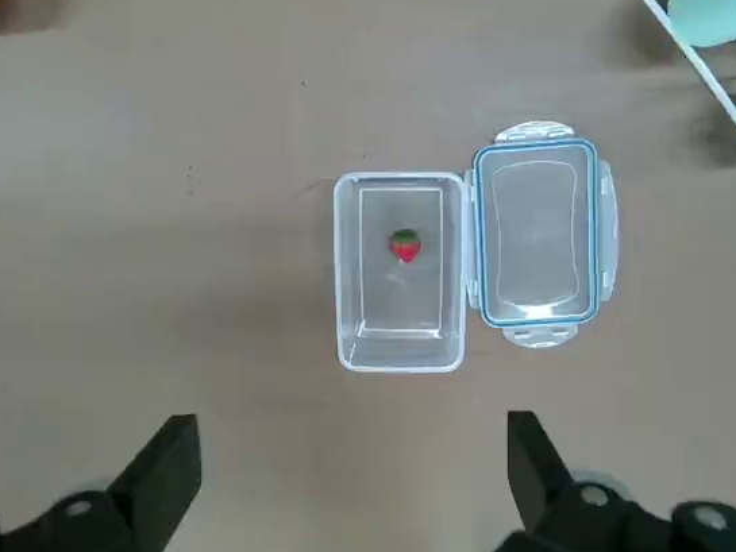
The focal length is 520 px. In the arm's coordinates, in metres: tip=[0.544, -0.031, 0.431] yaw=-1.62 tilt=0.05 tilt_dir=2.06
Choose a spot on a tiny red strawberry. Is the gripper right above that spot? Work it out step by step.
Tiny red strawberry: at (405, 246)
Going straight down, the gripper lands at: (397, 227)
Error right in the picture: about 0.009 m
Error up in the picture: about -0.017 m
Picture right, in the arm's axes = (cos(yaw), sin(yaw)) = (cos(-1.62), sin(-1.62)) = (-0.049, -0.999)
Picture up, in the arm's axes = (-sin(yaw), cos(yaw)) = (0.999, -0.049)
Move = error right * picture right + error up * picture up = 0.009 * (-0.049, -0.999) + (-0.017) * (0.999, -0.049) = (-0.017, -0.008) m
Target = tip + move = (0.544, -0.031) + (-0.017, -0.008) = (0.527, -0.039) m
Length of the move = sqrt((-0.017)^2 + (-0.008)^2) = 0.019 m
Lined up (within 0.02 m)? 0.019 < 0.02, so yes
